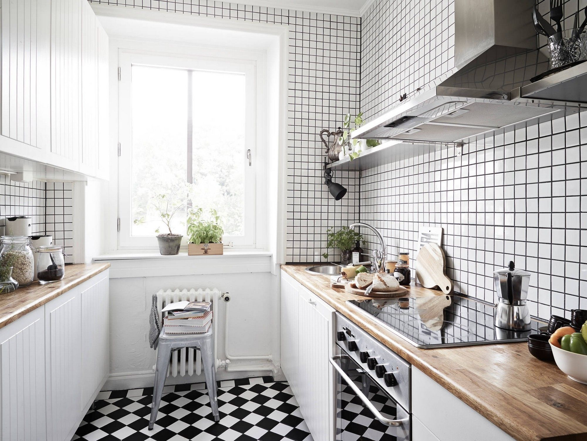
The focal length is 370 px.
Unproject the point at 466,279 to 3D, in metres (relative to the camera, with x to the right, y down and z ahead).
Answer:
(0.77, 0.26, 1.64)

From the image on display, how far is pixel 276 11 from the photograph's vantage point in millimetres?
2678

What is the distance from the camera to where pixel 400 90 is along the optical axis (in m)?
2.21

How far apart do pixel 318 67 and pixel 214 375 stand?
2245 mm

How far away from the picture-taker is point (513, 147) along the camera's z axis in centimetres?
139

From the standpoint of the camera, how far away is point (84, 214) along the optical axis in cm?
239

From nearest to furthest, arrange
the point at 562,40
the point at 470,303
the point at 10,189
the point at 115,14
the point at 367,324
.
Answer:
the point at 562,40 → the point at 367,324 → the point at 470,303 → the point at 10,189 → the point at 115,14

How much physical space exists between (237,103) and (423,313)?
2.29 metres

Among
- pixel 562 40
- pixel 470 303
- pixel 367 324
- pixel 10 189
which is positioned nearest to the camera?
pixel 562 40

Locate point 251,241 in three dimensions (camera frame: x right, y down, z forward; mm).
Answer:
(-345, 172, 3014)

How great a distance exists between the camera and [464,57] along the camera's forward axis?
4.79 feet

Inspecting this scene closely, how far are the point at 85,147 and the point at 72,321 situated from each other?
94cm

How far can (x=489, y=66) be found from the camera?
1214 mm

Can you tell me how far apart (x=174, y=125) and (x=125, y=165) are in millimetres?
476

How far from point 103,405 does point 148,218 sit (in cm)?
129

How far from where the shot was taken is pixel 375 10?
101 inches

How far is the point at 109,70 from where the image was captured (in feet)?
9.11

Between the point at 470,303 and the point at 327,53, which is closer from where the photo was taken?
the point at 470,303

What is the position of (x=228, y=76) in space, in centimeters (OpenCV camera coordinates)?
(-53, -116, 300)

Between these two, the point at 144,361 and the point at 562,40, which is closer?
the point at 562,40

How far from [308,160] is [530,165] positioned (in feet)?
5.25

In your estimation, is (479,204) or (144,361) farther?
(144,361)

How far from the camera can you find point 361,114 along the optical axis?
2.46 metres
